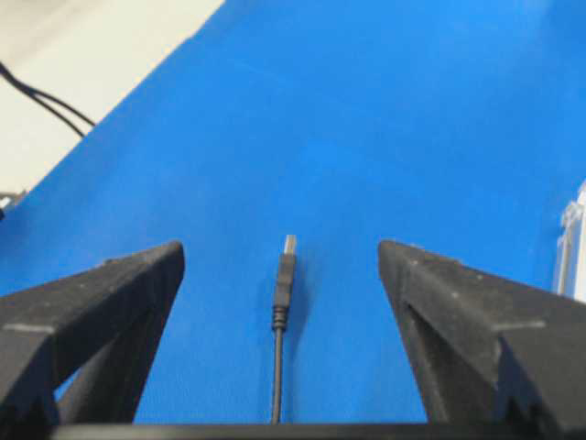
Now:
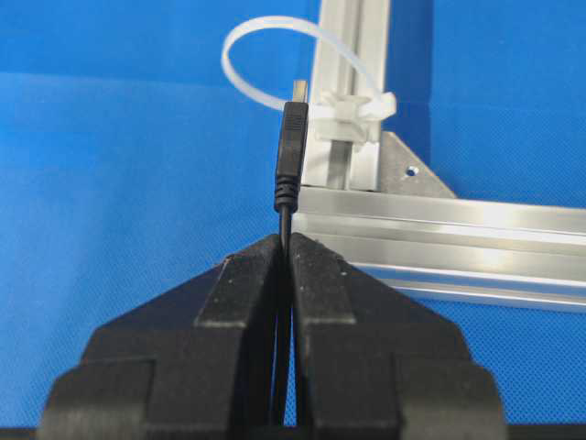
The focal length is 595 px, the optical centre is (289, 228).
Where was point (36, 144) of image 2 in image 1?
out of view
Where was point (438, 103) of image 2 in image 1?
out of view
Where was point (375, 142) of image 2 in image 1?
out of view
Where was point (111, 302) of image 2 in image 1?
out of view
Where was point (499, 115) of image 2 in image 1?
out of view
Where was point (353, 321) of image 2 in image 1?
on the gripper
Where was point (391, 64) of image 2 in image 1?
out of view
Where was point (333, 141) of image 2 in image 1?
out of view
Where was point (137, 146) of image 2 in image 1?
out of view
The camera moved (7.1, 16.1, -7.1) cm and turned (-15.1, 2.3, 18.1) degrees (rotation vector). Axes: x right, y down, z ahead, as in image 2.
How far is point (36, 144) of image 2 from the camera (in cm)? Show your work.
In image 1: out of view, so can't triangulate
Estimated depth ≈ 26.6 cm
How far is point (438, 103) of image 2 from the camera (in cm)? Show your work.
In image 1: out of view, so can't triangulate
Estimated depth ≈ 26.6 cm
